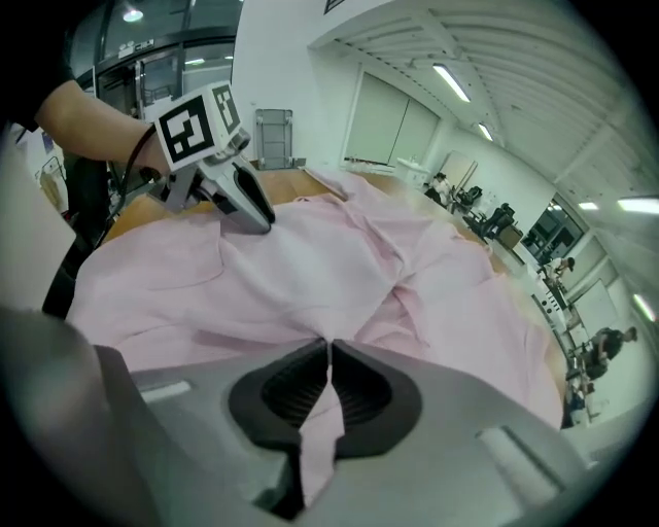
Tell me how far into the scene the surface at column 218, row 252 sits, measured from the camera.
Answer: The camera is 6.8 inches from the surface at column 218, row 252.
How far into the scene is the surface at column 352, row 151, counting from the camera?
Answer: About 132.7 inches.
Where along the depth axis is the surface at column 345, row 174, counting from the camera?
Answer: Approximately 18.1 inches.
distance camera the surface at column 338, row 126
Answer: Roughly 104.0 inches from the viewpoint.
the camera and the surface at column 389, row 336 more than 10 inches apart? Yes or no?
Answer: No
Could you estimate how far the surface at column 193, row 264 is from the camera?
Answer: 6.1 inches, roughly.
